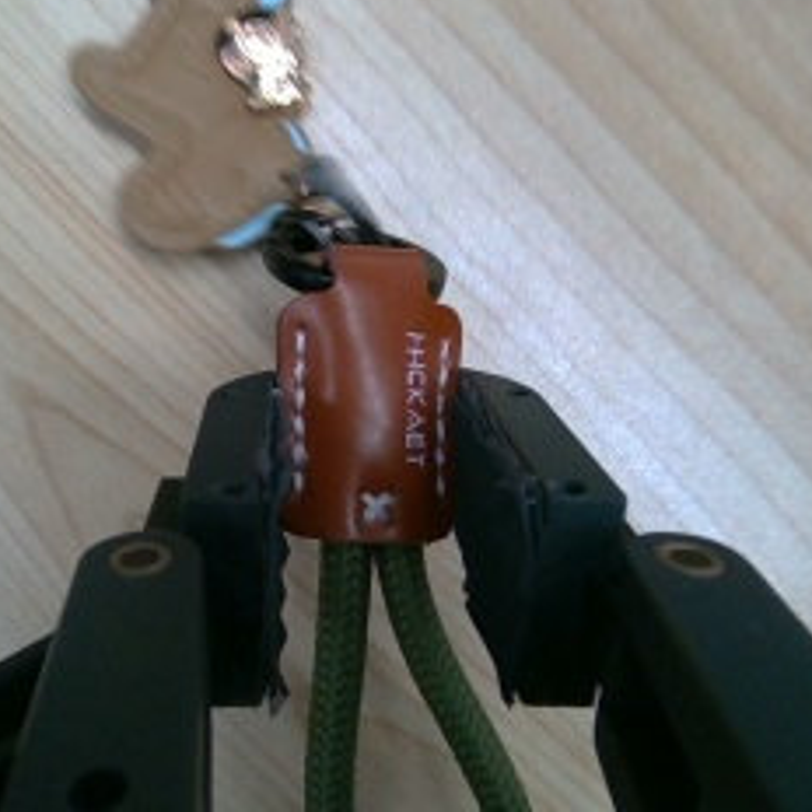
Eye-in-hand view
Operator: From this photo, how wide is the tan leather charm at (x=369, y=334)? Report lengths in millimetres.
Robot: 22
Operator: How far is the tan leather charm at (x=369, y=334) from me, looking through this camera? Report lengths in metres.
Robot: 0.095
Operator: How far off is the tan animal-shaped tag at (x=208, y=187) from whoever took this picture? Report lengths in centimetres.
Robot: 13.0
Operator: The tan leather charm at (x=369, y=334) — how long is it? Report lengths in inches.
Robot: 1.4
